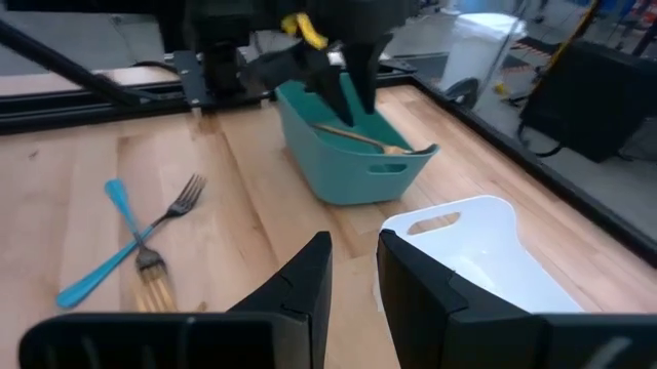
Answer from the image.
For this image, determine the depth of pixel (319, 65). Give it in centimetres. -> 28.3
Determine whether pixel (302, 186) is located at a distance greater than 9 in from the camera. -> yep
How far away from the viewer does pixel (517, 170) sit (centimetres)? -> 48.9
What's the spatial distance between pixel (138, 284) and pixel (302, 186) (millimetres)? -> 202
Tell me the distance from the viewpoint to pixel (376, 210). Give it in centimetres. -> 39.6
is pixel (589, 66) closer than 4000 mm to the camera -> yep
